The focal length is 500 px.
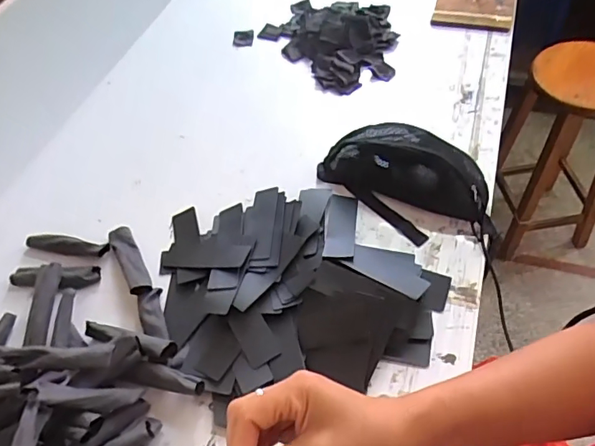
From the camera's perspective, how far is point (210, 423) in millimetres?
667

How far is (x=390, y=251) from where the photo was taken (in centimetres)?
79.5

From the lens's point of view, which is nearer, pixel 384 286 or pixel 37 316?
pixel 384 286

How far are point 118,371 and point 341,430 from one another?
1.426ft

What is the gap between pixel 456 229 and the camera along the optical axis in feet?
2.681

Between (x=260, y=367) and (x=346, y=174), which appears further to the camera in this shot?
(x=346, y=174)

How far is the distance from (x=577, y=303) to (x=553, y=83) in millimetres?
689

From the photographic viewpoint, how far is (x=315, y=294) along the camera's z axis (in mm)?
723

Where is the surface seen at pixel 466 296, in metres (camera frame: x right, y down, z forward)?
(0.255, 0.112, 0.746)

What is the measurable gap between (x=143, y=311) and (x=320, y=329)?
0.869ft

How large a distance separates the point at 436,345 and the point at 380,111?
0.666 metres

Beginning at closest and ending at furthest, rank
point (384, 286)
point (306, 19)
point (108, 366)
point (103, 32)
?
1. point (108, 366)
2. point (384, 286)
3. point (103, 32)
4. point (306, 19)

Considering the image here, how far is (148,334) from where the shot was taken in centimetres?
71.7

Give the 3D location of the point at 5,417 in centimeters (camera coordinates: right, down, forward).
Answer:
(-33.5, 22.3, 58.4)

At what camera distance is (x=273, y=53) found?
1.152 metres

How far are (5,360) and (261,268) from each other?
35.1 centimetres

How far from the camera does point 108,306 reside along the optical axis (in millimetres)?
762

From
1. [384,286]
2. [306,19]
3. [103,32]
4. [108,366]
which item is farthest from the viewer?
[306,19]

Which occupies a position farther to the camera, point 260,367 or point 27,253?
point 27,253

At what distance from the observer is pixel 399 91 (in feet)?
3.740

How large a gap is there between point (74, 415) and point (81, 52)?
71.9 cm

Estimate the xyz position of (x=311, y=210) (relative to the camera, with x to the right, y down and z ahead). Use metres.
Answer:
(0.025, -0.022, 0.864)

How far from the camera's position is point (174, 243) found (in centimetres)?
85.0
